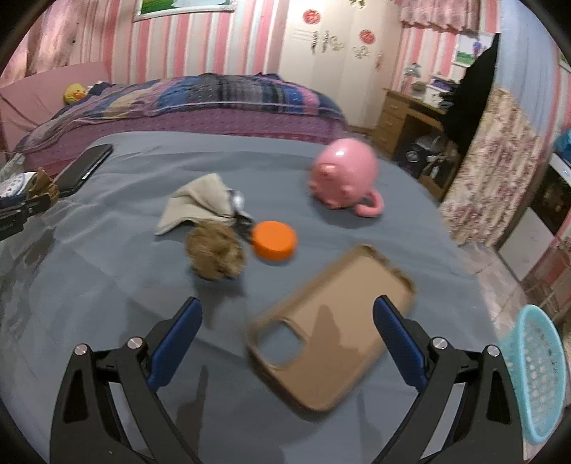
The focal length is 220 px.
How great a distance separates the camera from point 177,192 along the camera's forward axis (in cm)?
21.6

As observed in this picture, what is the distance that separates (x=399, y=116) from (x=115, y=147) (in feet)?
7.58

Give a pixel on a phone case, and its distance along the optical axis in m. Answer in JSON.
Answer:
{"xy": [332, 328], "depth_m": 0.147}

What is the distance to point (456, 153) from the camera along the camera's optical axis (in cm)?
126.7

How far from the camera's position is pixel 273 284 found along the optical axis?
0.562ft

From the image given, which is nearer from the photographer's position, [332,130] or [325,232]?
[325,232]

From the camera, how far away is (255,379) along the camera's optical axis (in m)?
0.12

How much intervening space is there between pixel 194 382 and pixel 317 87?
9.035 ft

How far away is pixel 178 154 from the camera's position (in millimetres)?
292

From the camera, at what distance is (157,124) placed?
0.84 meters

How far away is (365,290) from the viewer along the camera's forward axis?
17.5cm

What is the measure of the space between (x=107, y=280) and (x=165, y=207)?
0.351 feet

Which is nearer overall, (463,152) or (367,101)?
(463,152)

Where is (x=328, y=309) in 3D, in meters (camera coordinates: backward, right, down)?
(-0.158, 0.032, 0.057)

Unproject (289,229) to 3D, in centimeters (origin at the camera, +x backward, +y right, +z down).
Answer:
(-20.8, 0.3, -0.5)

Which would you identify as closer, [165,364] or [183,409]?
[165,364]

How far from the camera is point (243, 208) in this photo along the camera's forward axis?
233 millimetres

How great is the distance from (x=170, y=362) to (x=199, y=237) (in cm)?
9.8
